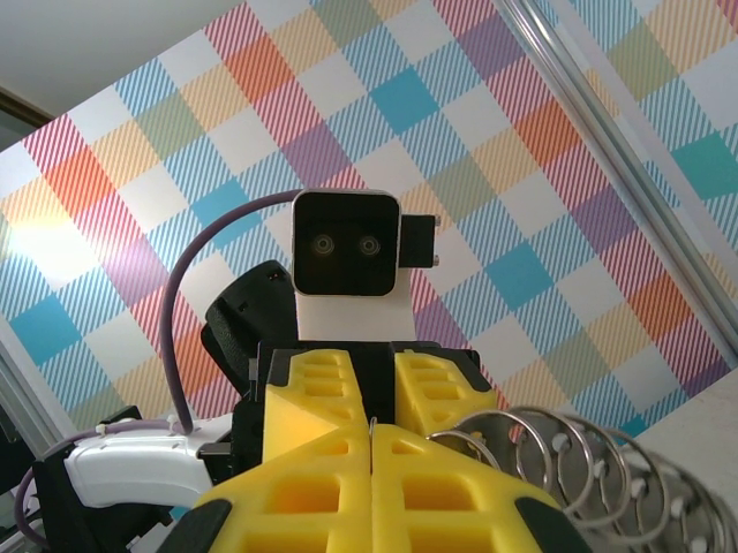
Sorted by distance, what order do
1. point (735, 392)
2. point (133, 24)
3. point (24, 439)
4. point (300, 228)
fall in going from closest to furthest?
point (300, 228)
point (735, 392)
point (24, 439)
point (133, 24)

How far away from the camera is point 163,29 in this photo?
1.096m

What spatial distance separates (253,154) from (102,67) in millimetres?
723

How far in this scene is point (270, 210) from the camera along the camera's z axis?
0.747m

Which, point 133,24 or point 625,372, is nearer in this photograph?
point 625,372

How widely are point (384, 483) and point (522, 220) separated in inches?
29.40

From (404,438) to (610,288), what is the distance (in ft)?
2.583

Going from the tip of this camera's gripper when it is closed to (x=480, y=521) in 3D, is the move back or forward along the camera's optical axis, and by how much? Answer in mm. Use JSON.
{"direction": "back", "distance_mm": 35}

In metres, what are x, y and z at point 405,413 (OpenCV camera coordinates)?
(0.012, 0.040, 0.135)

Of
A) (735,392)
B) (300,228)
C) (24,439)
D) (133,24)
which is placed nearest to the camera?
(300,228)

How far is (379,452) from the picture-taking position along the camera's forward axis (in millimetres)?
77

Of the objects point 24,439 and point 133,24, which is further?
point 133,24

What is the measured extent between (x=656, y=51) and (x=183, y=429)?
71.6 centimetres

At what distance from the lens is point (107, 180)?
73.9cm

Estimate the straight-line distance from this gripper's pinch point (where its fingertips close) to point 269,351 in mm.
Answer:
88

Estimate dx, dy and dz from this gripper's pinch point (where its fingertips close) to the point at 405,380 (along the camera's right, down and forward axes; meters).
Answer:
(0.011, -0.004, 0.045)

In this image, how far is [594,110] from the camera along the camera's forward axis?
29.09 inches

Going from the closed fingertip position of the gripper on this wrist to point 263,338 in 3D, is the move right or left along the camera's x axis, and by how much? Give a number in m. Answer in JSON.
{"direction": "left", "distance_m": 0.057}

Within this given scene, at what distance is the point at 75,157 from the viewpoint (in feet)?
2.422

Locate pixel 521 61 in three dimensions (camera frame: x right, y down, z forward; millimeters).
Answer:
(268, -367, 761)

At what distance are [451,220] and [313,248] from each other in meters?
0.599

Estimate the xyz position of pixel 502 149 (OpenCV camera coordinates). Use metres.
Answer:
(0.232, -0.216, 0.757)

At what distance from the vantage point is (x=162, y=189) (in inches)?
29.14

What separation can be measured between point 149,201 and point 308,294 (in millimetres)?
657

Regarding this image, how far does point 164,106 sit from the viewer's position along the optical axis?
2.440 feet

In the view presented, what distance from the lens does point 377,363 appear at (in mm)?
176
